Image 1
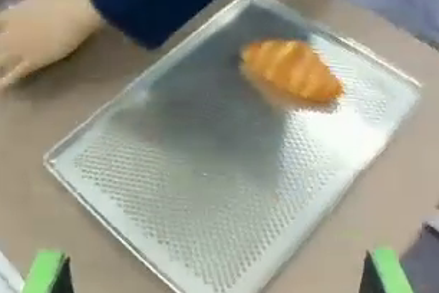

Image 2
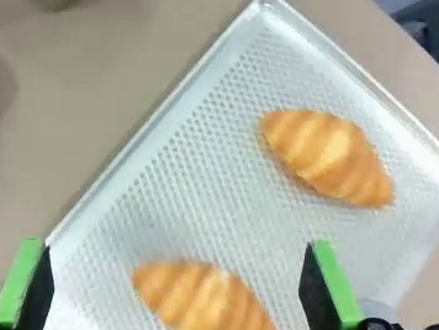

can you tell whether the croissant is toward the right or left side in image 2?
right
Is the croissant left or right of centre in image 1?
right
